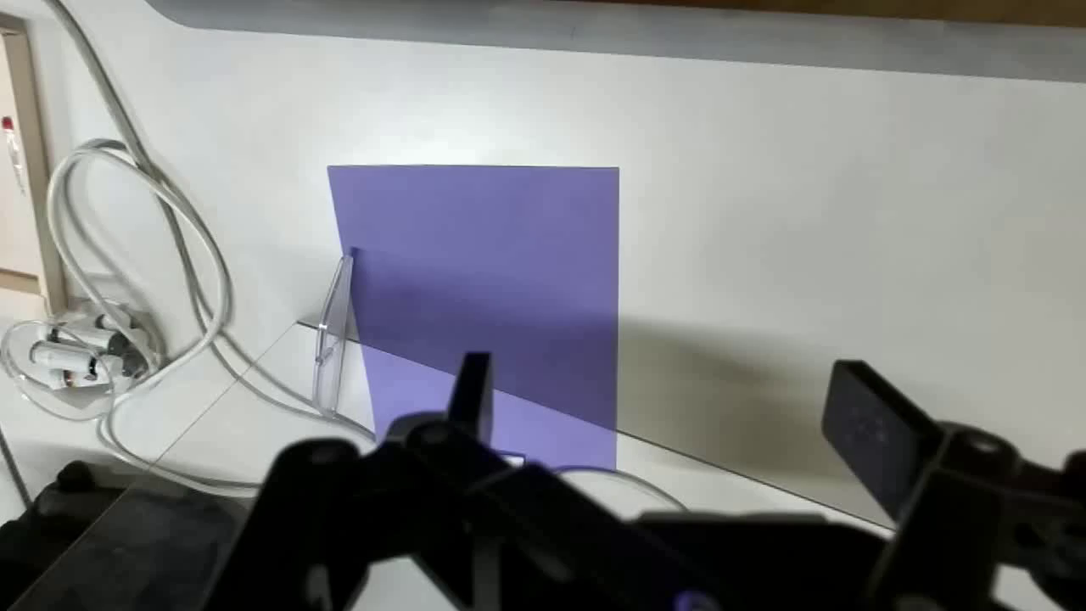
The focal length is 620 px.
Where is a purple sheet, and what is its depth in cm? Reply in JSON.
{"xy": [493, 217], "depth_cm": 55.1}
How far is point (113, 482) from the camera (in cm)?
78.1
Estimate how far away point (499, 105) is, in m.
0.507
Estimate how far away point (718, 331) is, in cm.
56.7
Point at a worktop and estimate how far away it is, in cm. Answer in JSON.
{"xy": [807, 194], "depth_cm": 50.3}
